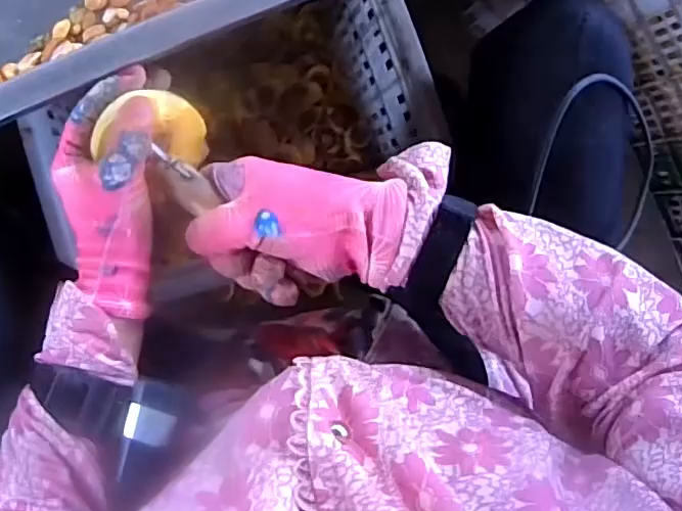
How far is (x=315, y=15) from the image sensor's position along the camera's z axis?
2.441 feet

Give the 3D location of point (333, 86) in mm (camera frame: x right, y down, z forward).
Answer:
(-6, -201, 734)

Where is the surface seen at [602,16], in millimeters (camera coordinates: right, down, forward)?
(198, -162, 409)

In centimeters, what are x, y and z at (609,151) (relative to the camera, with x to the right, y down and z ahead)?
(19.9, -6.7, 42.6)

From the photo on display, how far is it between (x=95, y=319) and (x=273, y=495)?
163 millimetres

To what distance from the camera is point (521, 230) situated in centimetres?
34.3

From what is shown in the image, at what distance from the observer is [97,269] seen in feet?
1.15

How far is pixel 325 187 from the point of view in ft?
1.12

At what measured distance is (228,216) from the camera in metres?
0.34

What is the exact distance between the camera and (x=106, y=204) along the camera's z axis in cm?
33.9

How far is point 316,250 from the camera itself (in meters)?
0.34

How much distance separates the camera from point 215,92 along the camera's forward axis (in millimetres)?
706

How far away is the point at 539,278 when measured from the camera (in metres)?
0.32
